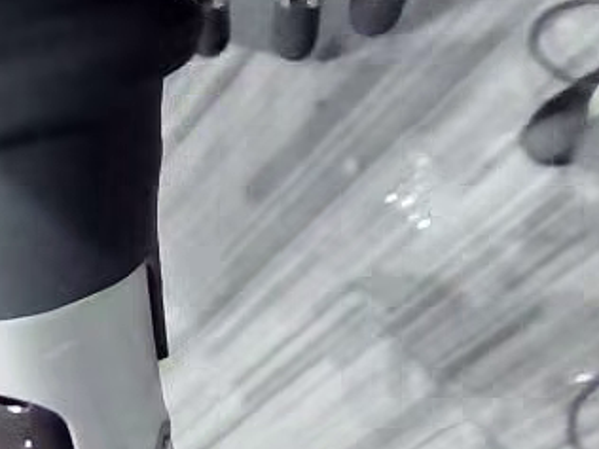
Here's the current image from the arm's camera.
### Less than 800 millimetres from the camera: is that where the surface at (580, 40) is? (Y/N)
Y

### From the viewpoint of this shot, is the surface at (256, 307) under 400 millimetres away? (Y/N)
N

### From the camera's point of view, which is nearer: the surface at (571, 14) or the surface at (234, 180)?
surface at (571, 14)

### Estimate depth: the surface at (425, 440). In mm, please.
653

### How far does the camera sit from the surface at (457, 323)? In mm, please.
620

